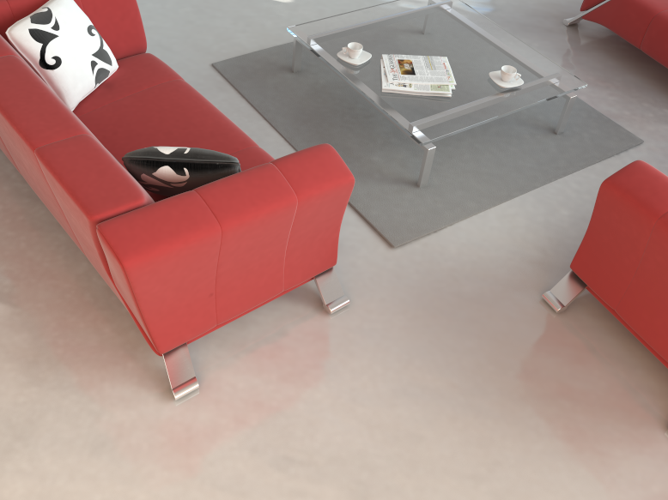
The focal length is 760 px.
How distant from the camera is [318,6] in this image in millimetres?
4913

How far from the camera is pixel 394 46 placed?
4.04 m

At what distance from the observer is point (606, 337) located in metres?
3.10

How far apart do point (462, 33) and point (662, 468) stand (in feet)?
8.26

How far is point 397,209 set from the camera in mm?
3534

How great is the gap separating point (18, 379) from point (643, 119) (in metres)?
3.49

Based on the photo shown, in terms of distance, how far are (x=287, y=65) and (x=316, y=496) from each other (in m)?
2.64

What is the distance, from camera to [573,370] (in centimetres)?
296

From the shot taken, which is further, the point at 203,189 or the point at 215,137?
the point at 215,137

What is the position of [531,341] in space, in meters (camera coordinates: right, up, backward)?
(0.79, -0.37, -3.05)

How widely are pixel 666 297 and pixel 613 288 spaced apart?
252 mm

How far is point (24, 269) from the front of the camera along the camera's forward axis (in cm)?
307

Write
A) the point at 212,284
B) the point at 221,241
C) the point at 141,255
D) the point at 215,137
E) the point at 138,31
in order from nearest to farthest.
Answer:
the point at 141,255 < the point at 221,241 < the point at 212,284 < the point at 215,137 < the point at 138,31

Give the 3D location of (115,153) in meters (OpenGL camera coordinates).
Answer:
(-0.89, 0.39, -3.08)

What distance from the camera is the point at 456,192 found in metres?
3.67

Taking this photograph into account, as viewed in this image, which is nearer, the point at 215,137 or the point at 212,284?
the point at 212,284

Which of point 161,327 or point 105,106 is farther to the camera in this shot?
point 105,106

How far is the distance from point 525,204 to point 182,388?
189 cm

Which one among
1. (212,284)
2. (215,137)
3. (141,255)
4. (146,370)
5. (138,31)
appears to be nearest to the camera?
(141,255)

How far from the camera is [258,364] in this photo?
9.31 feet

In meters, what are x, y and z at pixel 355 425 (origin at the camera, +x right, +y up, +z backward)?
(0.08, -0.62, -2.69)

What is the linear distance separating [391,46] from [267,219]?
1.88 m

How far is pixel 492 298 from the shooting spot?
126 inches
